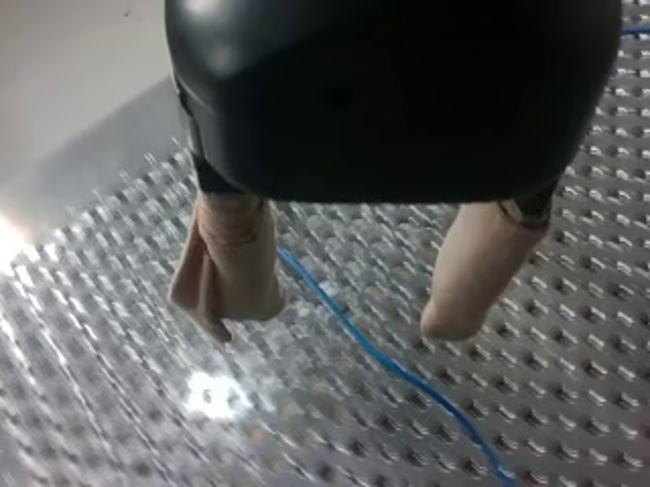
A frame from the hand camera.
**Question:** Which one is more distant from the lens: point x=429, y=463 or point x=401, y=210?
**Answer:** point x=401, y=210

**Question:** How far does the camera sit from point x=33, y=453?
**Answer:** about 33.5 cm

**Question:** Estimate the real-world distance between point x=429, y=463 and point x=124, y=242.
**Answer:** about 22.1 cm

**Question:** how far is point x=514, y=437 from point x=423, y=268 in real life
**Answer:** about 10.0 cm

**Question:** Now find how far point x=401, y=210 is from point x=460, y=465.
**Answer:** about 14.5 cm

**Question:** Point x=124, y=242 further away than point x=514, y=437? (yes/no)
**Answer:** yes

